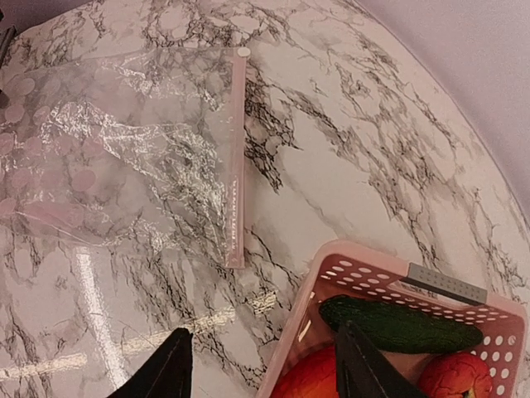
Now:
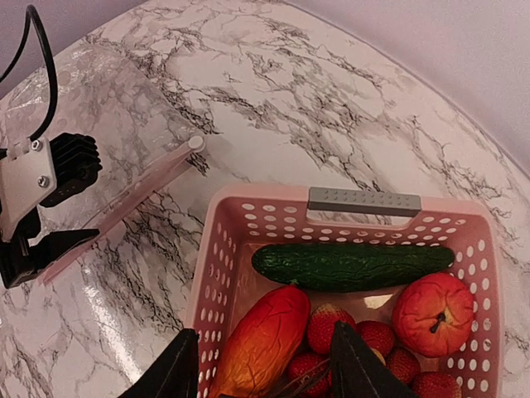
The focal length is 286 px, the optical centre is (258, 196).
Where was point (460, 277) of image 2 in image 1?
[483, 358]
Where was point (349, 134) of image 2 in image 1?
[421, 191]
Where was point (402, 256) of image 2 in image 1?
[449, 332]
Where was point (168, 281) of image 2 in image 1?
[216, 300]
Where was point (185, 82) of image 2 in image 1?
[267, 75]
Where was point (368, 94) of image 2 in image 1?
[444, 153]
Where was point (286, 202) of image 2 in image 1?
[385, 271]
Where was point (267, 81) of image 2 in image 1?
[353, 105]
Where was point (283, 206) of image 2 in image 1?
[379, 273]
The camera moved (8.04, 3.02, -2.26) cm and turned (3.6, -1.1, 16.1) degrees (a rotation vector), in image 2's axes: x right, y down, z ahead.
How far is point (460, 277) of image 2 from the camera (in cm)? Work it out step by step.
In image 1: (483, 358)
Lens distortion: too large to triangulate
Estimated depth: about 18.8 cm
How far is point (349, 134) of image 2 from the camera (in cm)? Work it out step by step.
In image 1: (421, 191)
Lens distortion: too large to triangulate
Estimated depth: about 30.7 cm
